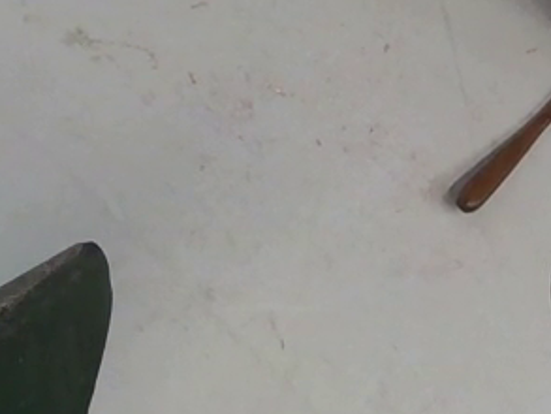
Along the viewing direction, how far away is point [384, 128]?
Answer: Approx. 14.5 inches
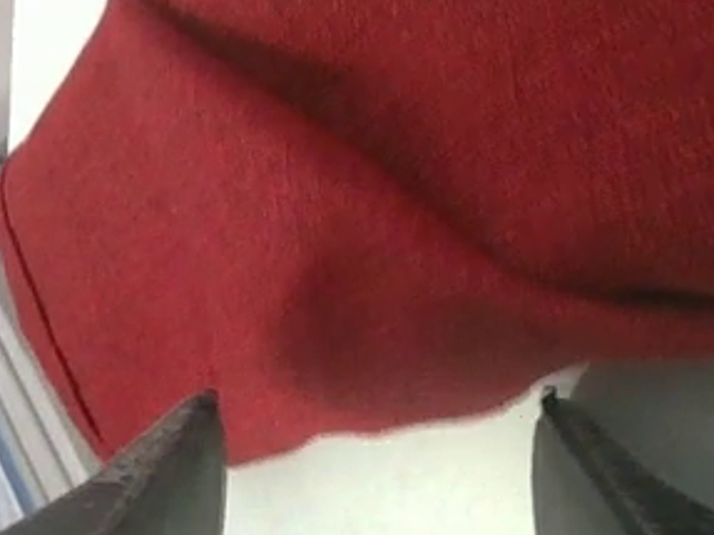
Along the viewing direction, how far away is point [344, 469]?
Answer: Approx. 8.0 inches
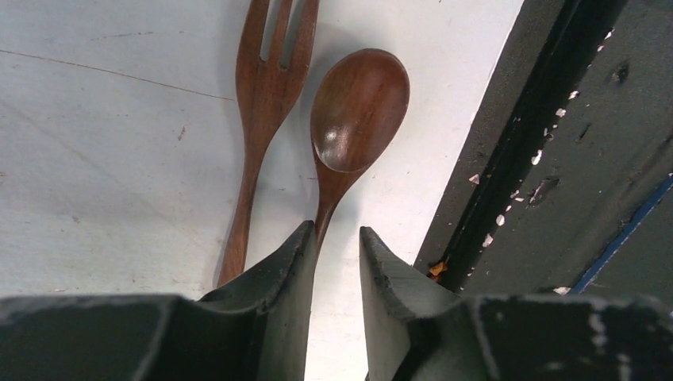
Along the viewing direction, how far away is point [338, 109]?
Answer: Approx. 4.6 inches
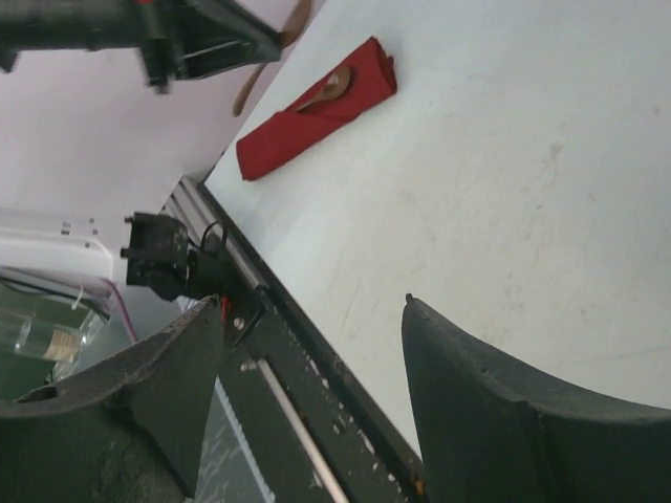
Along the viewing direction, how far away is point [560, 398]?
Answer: Approx. 2.8 inches
